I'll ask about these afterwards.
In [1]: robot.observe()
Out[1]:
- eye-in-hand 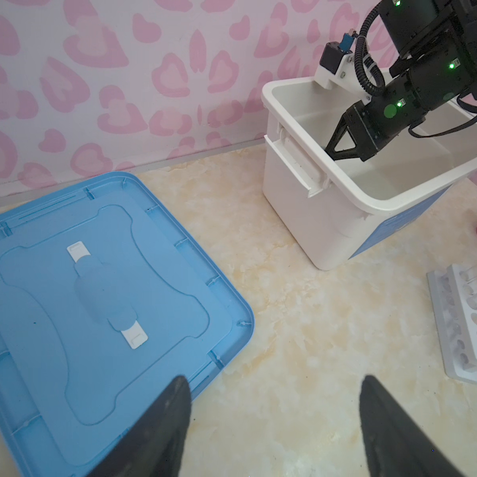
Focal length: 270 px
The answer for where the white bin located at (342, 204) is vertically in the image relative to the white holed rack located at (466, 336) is up.
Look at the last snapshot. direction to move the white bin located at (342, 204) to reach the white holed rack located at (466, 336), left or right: right
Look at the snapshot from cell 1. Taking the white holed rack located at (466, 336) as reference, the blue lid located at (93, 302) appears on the left side in the photo.
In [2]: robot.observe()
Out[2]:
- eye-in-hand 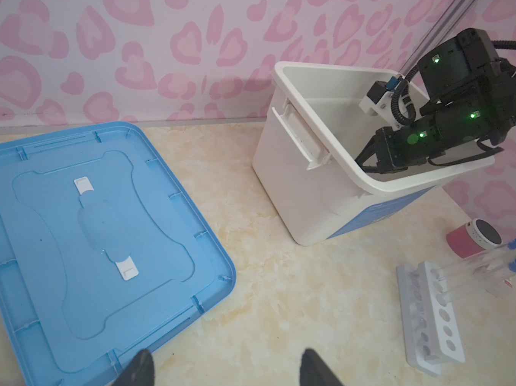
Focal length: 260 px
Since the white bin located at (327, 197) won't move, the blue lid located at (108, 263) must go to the right in the image to meet it.
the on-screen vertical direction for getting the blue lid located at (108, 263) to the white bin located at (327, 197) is up
